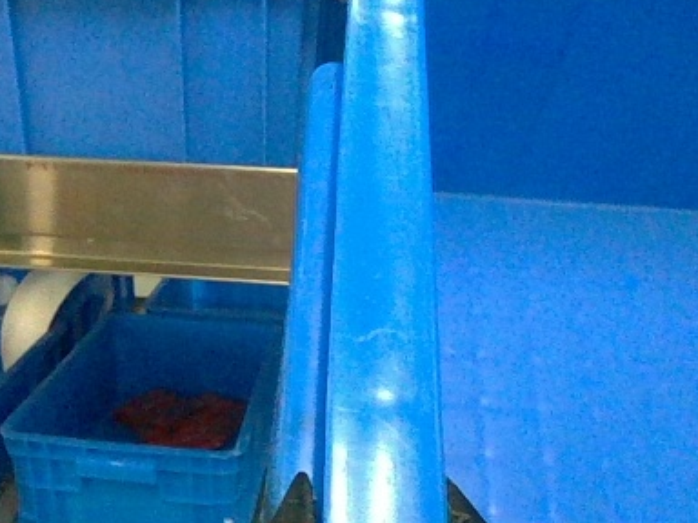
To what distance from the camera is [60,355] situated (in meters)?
1.213

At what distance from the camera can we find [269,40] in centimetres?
60.4

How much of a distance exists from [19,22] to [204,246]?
24.0 cm

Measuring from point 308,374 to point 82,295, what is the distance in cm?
128.0

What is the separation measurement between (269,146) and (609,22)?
1.347 feet

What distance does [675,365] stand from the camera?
293 mm

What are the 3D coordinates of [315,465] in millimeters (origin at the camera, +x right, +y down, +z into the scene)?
(-4, 26, 91)

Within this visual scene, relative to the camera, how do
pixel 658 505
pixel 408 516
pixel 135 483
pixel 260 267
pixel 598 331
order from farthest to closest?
pixel 135 483
pixel 260 267
pixel 598 331
pixel 658 505
pixel 408 516

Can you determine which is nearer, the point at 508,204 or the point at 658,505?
the point at 658,505

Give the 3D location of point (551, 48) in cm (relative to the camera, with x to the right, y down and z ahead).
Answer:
(6.9, -7.3, 26.6)

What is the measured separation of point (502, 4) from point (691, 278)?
145mm

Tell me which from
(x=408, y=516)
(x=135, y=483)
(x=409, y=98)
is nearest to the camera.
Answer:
(x=408, y=516)

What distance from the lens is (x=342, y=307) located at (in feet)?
0.341

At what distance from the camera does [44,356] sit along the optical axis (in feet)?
3.783

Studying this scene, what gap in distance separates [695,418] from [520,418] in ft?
0.243

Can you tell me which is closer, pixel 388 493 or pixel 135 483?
pixel 388 493

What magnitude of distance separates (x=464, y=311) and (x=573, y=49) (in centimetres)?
9.8

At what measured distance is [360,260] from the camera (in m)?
0.110

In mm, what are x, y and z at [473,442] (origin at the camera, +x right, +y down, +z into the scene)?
(41, 60, 242)

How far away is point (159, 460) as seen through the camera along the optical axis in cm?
89.8

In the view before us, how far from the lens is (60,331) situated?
1213 millimetres

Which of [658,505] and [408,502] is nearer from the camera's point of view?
[408,502]

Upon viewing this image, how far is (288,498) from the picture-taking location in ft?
0.290
